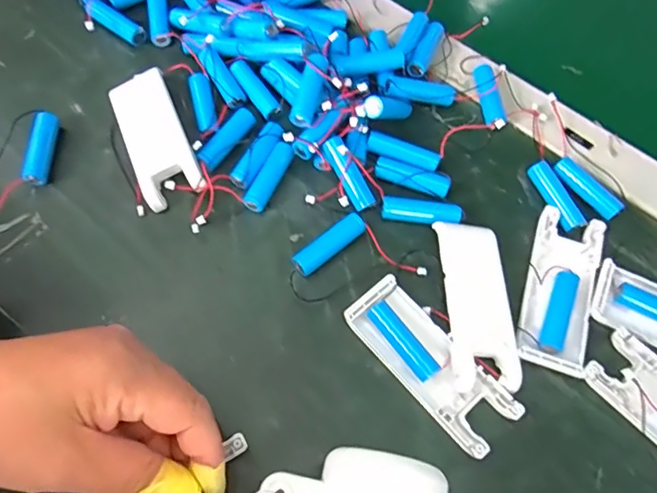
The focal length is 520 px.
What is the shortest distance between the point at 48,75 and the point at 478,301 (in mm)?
341

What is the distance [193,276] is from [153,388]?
11.4 cm

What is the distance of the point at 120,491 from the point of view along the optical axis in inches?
8.69

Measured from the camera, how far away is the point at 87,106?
37.2cm

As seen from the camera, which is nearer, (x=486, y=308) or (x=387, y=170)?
(x=486, y=308)

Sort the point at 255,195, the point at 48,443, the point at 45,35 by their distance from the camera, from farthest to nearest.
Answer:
the point at 45,35
the point at 255,195
the point at 48,443

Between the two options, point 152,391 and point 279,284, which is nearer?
point 152,391

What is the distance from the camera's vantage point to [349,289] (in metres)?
0.324

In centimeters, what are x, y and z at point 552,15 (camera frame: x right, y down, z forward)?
(28.5, -29.4, 66.7)

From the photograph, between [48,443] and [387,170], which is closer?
[48,443]

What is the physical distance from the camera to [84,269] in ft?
1.064

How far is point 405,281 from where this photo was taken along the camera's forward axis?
32.3 cm

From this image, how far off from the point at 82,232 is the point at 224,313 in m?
0.106

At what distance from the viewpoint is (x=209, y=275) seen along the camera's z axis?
0.328 m

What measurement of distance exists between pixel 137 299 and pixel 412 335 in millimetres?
167

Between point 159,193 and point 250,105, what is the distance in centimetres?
9.2

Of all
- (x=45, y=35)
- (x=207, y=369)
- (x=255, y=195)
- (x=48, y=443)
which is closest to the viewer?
(x=48, y=443)

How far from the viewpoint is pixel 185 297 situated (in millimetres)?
322

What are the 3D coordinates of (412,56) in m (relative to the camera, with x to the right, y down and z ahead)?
(0.061, -0.138, 0.381)

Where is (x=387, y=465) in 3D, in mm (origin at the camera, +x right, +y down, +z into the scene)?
(26, 99, 237)

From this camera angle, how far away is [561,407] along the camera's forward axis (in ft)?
0.985

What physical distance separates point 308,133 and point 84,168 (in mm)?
152

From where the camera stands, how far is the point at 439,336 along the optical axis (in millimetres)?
307
